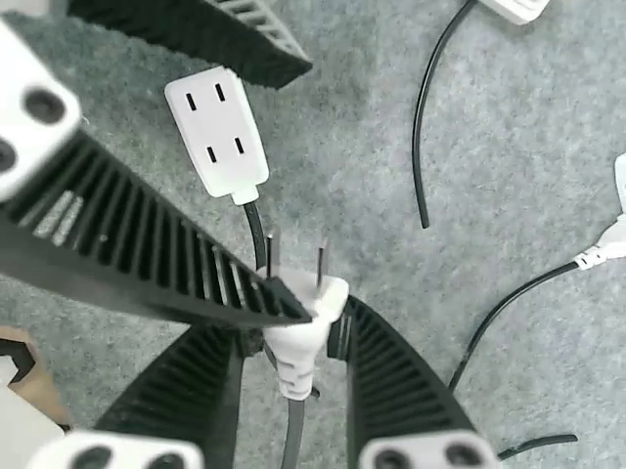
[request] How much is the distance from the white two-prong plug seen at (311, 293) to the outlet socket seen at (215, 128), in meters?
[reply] 0.095 m
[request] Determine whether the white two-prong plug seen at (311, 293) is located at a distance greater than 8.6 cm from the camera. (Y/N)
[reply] Y
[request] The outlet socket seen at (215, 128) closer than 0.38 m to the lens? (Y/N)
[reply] Y
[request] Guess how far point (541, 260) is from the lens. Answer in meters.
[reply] 0.252 m
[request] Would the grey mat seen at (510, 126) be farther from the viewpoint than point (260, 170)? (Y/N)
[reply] Y
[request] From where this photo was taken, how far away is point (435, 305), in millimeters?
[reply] 249 mm
